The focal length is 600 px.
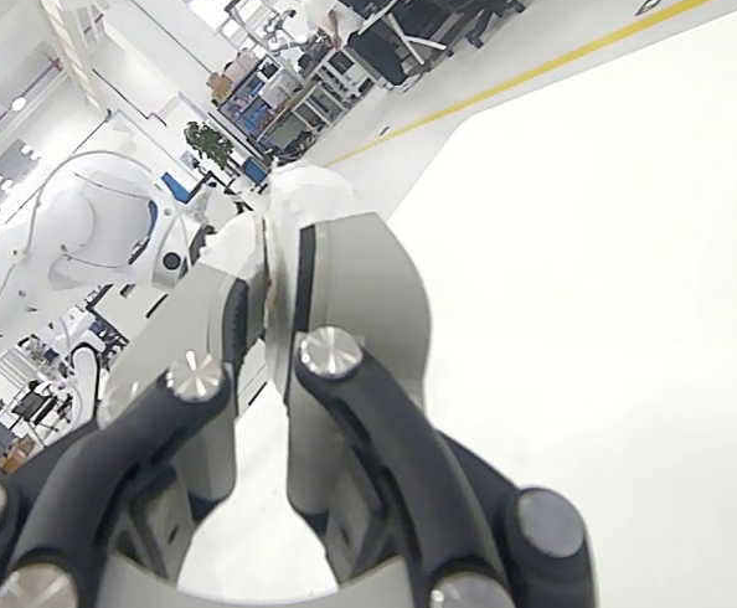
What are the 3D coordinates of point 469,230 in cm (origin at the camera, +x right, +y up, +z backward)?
(9.8, 7.4, -60.0)

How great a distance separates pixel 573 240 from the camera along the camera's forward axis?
17.95 inches

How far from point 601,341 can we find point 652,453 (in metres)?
0.082

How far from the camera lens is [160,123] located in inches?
230.08

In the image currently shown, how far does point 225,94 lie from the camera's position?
16.956ft

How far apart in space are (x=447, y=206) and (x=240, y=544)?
1.312 feet

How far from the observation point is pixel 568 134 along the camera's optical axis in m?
0.570

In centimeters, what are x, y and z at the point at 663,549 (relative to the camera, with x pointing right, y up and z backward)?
(11.2, -9.2, -26.9)

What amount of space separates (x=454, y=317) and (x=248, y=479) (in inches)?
10.44

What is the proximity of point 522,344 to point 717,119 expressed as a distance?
0.192 metres

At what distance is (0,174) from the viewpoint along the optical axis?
565.7 centimetres

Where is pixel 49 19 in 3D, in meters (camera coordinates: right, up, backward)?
(-3.102, 2.837, -5.107)

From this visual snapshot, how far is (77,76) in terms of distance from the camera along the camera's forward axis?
18.798 feet

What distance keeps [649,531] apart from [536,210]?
0.986 feet

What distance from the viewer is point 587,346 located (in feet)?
1.229

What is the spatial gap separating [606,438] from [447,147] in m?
0.562

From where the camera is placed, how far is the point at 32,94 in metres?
5.643

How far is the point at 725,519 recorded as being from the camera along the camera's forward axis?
0.850 ft
